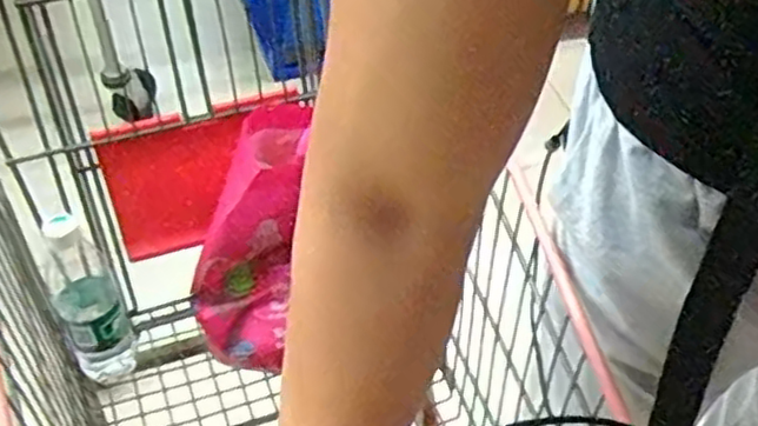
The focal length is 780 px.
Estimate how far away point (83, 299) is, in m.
0.802
